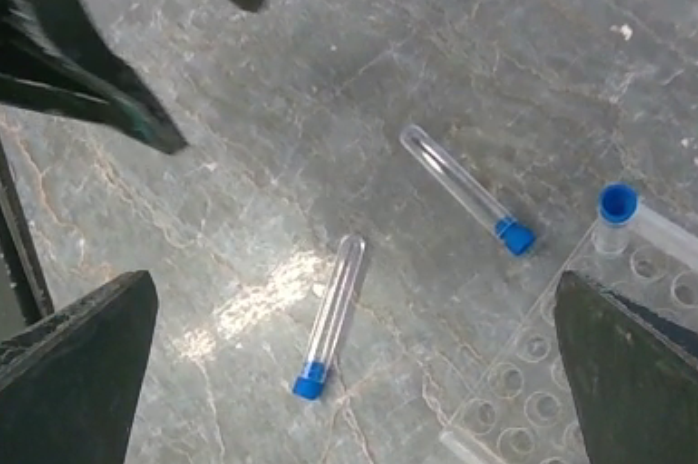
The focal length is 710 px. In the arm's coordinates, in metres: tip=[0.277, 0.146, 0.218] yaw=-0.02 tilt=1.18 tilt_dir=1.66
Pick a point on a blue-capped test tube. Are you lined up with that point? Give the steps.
Blue-capped test tube: pixel (425, 149)
Going straight down, the gripper lands at: (471, 362)
Error right in the picture ≈ -0.018 m
Error up in the picture ≈ 0.109 m
Picture right, in the arm's axes = (cos(yaw), sin(yaw)) = (cos(-0.02), sin(-0.02)) = (1.000, -0.020)
Picture up, in the arm's axes = (-sin(yaw), cos(yaw)) = (0.020, 1.000)
Move = error right × picture right + error up × picture up = -0.018 × (1.000, -0.020) + 0.109 × (0.020, 1.000) = (-0.016, 0.109) m
Goal = tip + move = (0.277, 0.146) + (-0.016, 0.109) = (0.261, 0.255) m
Distance to move = √((-0.016)² + 0.109²) = 0.110 m
Lined up (within 0.02 m)? 0.110 ≥ 0.02, so no
